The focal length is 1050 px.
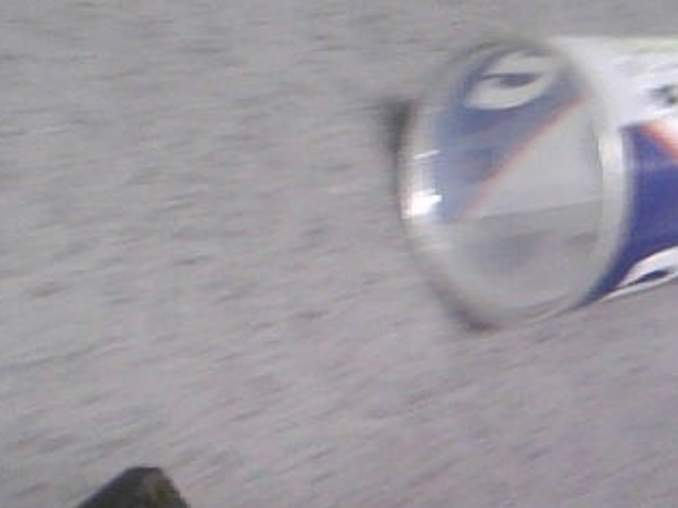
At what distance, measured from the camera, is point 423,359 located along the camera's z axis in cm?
27.5

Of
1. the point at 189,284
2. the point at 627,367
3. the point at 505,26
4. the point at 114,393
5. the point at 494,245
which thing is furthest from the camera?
the point at 505,26

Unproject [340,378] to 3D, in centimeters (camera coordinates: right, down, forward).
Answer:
(0.0, 3.1, 26.0)

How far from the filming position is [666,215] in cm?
26.0

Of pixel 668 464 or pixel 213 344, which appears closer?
pixel 213 344

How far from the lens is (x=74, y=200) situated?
0.250 meters

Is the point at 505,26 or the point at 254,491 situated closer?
the point at 254,491

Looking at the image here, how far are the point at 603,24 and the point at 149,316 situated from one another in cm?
22.9

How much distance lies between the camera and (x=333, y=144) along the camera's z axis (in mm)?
296

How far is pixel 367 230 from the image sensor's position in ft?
0.943

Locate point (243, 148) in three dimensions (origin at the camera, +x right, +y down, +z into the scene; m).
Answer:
(-0.024, -0.027, 0.280)

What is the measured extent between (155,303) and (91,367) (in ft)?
0.073

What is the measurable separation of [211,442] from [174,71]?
100 millimetres

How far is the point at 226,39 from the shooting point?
29.6 cm

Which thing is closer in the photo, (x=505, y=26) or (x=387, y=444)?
(x=387, y=444)

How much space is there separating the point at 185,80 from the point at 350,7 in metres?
0.069

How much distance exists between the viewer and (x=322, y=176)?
0.946 feet

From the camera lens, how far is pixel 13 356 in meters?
0.225

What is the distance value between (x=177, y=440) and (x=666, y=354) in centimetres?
16.6

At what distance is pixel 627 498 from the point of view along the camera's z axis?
28.7cm

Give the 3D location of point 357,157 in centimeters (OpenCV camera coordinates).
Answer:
(0.5, -2.7, 29.8)

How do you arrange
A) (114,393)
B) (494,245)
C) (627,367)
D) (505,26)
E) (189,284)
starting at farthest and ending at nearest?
(505,26), (627,367), (494,245), (189,284), (114,393)

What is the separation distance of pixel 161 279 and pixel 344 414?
54 mm
